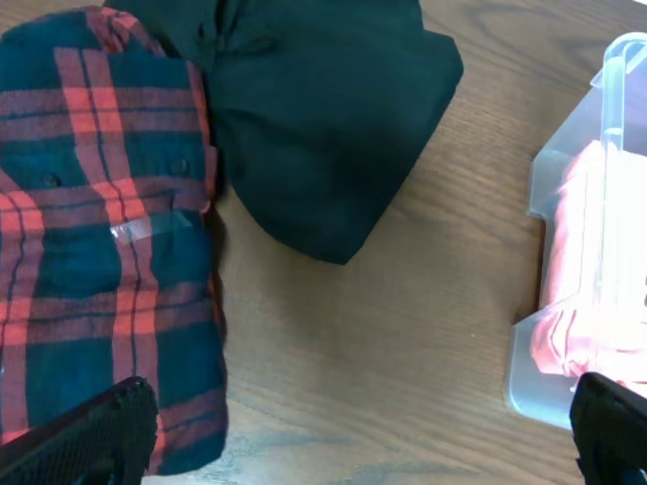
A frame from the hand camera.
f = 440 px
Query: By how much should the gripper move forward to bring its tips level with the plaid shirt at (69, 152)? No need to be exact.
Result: 8 in from the fingertips.
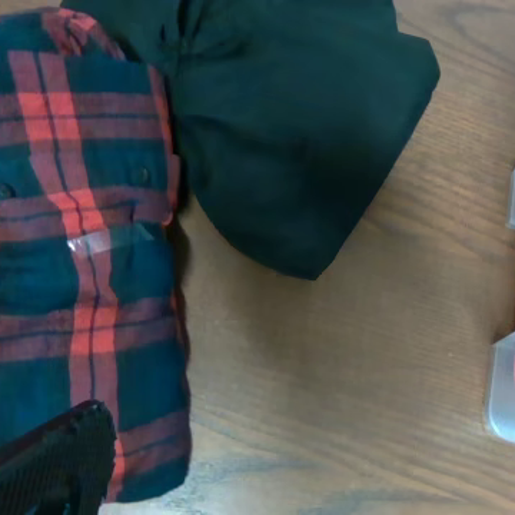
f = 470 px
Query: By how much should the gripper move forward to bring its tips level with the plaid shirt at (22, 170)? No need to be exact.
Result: 8 in from the fingertips.
